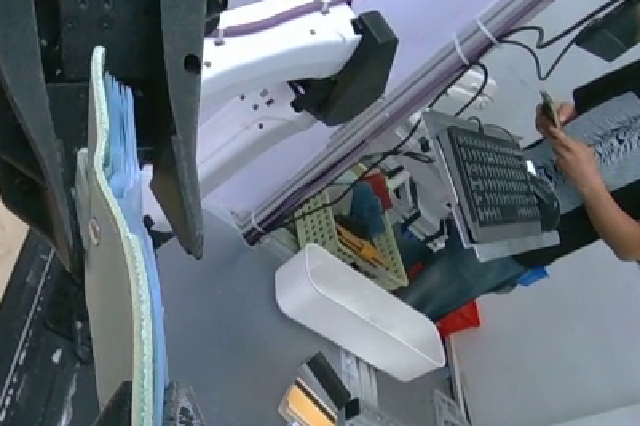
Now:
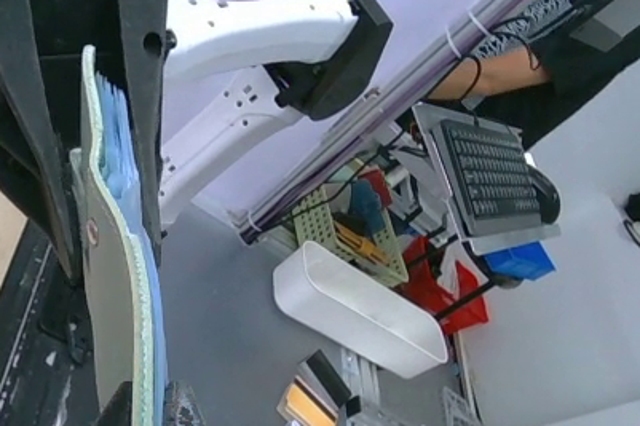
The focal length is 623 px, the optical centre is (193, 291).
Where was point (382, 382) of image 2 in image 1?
[380, 384]
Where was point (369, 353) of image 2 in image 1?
[368, 355]
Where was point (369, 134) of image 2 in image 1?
[374, 139]
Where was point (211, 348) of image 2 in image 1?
[214, 348]
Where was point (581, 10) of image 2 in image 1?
[592, 22]
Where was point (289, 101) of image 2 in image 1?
[305, 106]
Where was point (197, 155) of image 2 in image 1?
[211, 156]
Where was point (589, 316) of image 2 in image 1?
[580, 322]
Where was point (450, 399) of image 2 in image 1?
[441, 402]
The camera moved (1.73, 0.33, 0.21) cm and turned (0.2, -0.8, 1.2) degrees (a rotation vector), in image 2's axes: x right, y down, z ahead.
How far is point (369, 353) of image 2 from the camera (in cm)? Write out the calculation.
Match in image 1: (368, 355)
Lens distortion: small
Without the rotation = (368, 355) rotated by (-0.2, 0.8, -1.2) degrees = (379, 354)
Shift in x = 379 - 369 = 10 px
Pixels from centre = 379 - 193 = 186 px
Depth = (focal length × move right - pixels from centre × move ahead) / shift = (623 × 1.73 - 186 × 0.21) / 10 = (1077.79 - 39.06) / 10 = 1038.73 / 10 = 103.9 cm
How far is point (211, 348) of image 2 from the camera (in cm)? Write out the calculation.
Match in image 1: (214, 348)
Lens distortion: small
Without the rotation = (214, 348) rotated by (-0.2, 0.8, -1.2) degrees = (224, 350)
Shift in x = 224 - 211 = 13 px
Pixels from centre = 224 - 193 = 31 px
Depth = (focal length × move right - pixels from centre × move ahead) / shift = (623 × 1.73 - 31 × 0.21) / 13 = (1077.79 - 6.51) / 13 = 1071.28 / 13 = 82.4 cm
